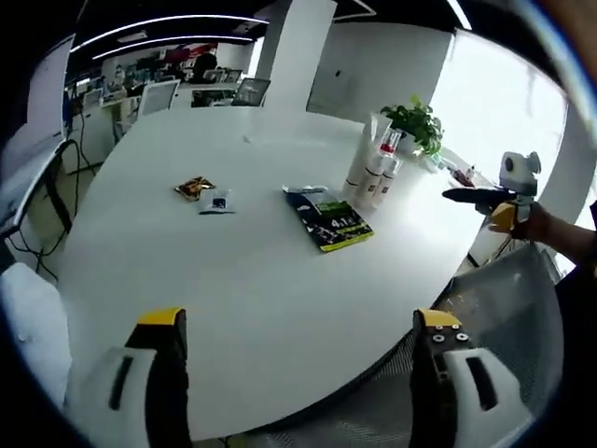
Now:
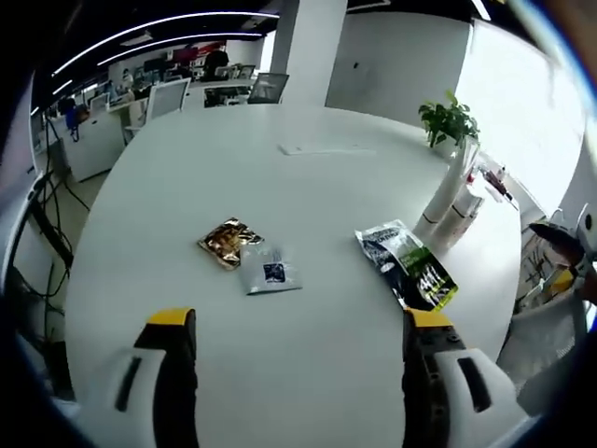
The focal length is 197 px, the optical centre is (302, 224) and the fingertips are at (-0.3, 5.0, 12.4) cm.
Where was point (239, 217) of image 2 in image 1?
[204, 176]
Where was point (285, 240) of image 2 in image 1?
[231, 188]
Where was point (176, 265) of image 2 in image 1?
[157, 199]
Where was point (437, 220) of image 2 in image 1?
[356, 182]
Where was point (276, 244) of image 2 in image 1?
[224, 189]
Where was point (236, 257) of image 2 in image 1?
[197, 195]
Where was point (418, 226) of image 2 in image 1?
[343, 189]
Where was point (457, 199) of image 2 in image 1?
[369, 161]
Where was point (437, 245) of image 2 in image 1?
[359, 203]
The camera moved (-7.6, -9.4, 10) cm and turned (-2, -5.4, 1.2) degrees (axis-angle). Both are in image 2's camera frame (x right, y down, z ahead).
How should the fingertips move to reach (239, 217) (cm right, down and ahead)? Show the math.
In image 1: (204, 176)
Lens distortion: too large to triangulate
Depth by eye ≈ 26.2 cm
Right of the camera ≈ -8.6 cm
Down from the camera ≈ -0.9 cm
Offset = (right, down, depth) − fingertips = (-8.6, -0.9, 26.2) − (-0.3, 5.0, 12.4) = (-8.3, -5.9, 13.8) cm
Between the fingers? no
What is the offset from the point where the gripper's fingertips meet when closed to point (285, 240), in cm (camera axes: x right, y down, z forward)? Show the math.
In image 1: (231, 188)
Lens distortion: small
With the camera's turn undone = (231, 188) rotated by (2, 5.4, -1.2) degrees = (250, 183)
Shift in y = 183 − 240 = -57 px
Pixels from centre = 183 − 224 = -41 px
Depth = (focal length × move down − pixels from centre × move ahead) / shift = (197 × (-9.4) − (-41) × 10) / (-57) = (-1851.8 − (-410)) / (-57) = -1441.8 / (-57) = 25.3 cm
Right of the camera = (x − centre x) × depth / focal length = (285 − 302) × 25.3 / 197 = -2.2 cm
Down from the camera = (y − centre y) × depth / focal length = (240 − 224) × 25.3 / 197 = 2.1 cm
Offset = (right, down, depth) − fingertips = (-2.2, 2.1, 25.3) − (-0.3, 5.0, 12.4) = (-1.9, -2.9, 12.9) cm
Between the fingers? no
